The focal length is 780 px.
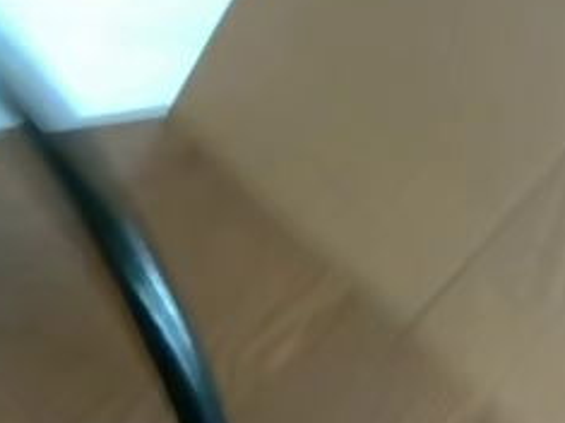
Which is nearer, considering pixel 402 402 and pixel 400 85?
pixel 402 402

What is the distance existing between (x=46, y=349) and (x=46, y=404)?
0.168ft

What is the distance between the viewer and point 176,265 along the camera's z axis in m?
0.766

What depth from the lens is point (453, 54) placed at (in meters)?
0.851

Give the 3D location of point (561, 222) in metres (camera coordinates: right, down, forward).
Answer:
(0.295, 0.012, 0.846)

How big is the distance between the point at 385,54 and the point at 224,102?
220 millimetres

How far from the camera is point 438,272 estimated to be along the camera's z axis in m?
0.922

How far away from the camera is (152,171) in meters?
0.884

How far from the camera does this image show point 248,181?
39.49 inches

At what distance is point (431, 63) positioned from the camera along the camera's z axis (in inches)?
34.04

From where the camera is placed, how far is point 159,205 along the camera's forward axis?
83.4 centimetres

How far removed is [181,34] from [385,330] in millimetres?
419

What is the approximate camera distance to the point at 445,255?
2.993 ft

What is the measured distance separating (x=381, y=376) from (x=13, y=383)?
418 mm

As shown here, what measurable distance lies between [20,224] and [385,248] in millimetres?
446

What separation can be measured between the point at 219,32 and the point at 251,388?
0.476 m

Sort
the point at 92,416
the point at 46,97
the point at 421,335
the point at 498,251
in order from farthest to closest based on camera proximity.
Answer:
the point at 421,335
the point at 498,251
the point at 46,97
the point at 92,416

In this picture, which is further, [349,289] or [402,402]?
[349,289]

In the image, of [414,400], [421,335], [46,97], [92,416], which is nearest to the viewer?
[92,416]

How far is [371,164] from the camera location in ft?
3.034

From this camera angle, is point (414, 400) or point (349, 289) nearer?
point (414, 400)

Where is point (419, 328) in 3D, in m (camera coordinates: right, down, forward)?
(0.163, 0.140, 0.948)

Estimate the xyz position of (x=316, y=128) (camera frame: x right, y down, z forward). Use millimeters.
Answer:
(39, -100, 945)
